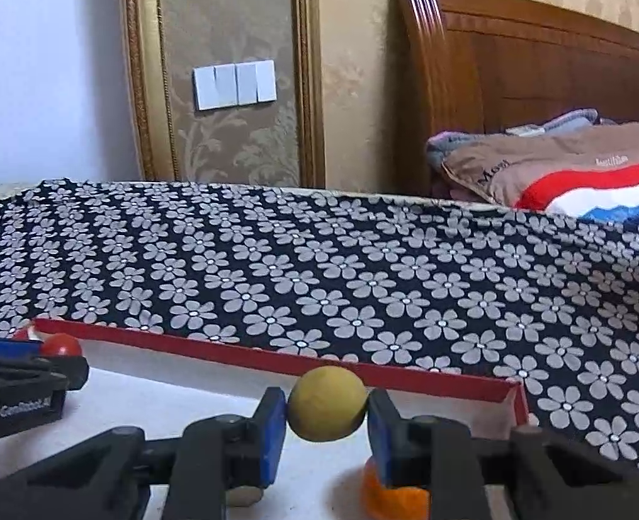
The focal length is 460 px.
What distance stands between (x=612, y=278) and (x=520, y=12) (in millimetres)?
1124

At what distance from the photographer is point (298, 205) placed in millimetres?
546

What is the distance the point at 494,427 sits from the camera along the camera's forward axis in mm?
229

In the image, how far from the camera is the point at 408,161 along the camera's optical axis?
3.826ft

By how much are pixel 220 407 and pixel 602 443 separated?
22.7 cm

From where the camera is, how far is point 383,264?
411 millimetres

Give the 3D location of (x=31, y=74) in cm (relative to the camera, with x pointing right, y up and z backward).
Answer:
(-60.6, 39.8, -80.0)

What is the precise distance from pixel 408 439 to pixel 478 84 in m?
1.21

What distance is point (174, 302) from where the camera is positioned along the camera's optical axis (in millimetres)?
371

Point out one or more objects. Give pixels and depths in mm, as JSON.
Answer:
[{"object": "round yellow fruit", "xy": [326, 403], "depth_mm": 132}]

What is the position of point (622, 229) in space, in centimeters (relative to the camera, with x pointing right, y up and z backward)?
(35.1, 4.0, -46.2)

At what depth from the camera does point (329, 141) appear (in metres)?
1.13

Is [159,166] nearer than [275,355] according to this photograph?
No

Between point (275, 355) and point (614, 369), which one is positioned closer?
point (275, 355)

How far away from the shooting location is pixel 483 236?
0.45 metres

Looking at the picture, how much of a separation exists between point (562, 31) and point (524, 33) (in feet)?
0.69

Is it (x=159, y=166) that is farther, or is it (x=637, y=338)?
(x=159, y=166)

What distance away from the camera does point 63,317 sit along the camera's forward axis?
35.1 cm
